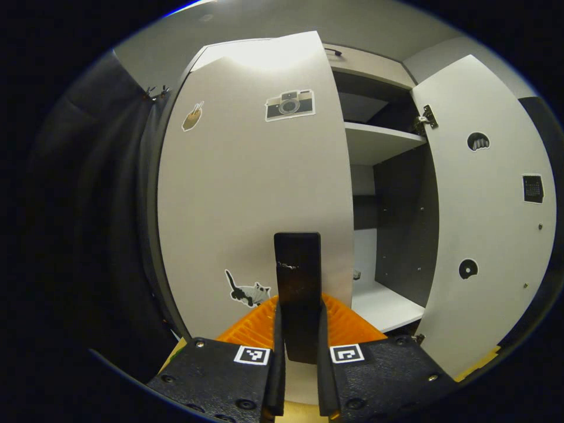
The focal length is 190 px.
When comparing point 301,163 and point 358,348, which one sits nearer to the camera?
point 358,348

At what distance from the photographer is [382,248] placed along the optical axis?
1.730 feet

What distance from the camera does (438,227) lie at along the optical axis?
281 mm

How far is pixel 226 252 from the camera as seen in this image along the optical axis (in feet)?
0.615

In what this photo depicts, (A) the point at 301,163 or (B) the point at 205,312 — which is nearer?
(A) the point at 301,163

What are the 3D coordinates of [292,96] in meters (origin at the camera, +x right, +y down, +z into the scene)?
(0.009, -0.141, 0.168)

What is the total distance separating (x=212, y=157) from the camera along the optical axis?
7.84 inches

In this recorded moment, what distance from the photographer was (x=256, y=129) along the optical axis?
0.591ft

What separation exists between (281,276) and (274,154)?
123mm

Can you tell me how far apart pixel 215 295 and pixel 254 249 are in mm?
92

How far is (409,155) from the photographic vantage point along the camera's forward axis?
1.186ft

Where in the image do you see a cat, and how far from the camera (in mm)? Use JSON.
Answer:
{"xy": [246, 291], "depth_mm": 178}

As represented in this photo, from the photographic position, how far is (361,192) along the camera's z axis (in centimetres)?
56.3

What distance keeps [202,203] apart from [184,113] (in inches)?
6.85

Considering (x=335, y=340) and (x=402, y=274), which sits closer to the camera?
(x=335, y=340)

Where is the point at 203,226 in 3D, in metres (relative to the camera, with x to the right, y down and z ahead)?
(-0.089, 0.019, 0.199)

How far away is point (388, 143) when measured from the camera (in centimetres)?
33.2

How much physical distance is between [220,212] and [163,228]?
0.360 ft
